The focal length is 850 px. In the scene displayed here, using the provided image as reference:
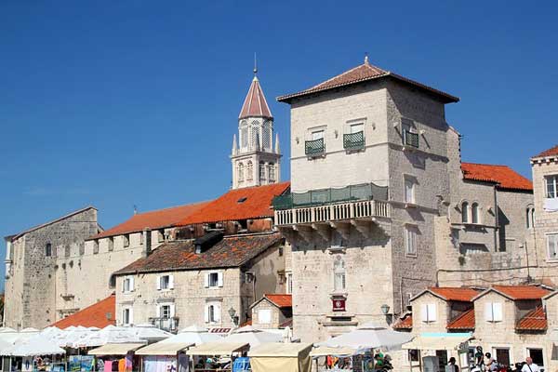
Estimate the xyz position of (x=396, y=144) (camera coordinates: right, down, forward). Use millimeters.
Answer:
(5745, -2021, 41750)

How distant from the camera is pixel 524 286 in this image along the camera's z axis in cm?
3884

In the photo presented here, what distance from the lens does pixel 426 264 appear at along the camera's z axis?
4272 centimetres

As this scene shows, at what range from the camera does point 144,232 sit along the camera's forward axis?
63.8 metres

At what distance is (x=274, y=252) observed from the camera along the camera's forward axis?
169 ft

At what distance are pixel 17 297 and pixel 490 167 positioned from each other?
4726 cm

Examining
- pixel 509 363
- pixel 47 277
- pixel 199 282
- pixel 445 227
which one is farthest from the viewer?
pixel 47 277

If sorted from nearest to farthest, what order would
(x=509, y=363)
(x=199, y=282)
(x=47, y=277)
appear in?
(x=509, y=363)
(x=199, y=282)
(x=47, y=277)

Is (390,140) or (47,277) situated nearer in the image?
(390,140)

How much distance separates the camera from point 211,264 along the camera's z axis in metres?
51.5

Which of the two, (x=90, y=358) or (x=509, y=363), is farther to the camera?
(x=90, y=358)

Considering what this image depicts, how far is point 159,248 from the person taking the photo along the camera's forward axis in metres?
60.0

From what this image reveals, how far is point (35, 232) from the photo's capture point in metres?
78.2

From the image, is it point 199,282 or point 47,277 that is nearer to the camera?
point 199,282

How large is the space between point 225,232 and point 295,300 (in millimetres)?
13133

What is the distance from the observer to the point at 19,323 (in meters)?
77.7

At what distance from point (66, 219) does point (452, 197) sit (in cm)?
4510

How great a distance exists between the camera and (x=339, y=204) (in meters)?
41.4

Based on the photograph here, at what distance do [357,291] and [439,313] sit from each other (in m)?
4.57

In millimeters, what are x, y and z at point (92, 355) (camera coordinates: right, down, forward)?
(-9685, 8816, 44406)

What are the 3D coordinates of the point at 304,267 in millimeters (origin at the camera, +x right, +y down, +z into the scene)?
(1311, 4170, 43812)

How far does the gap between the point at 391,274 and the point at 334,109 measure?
29.8 ft

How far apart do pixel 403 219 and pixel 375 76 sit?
7.09m
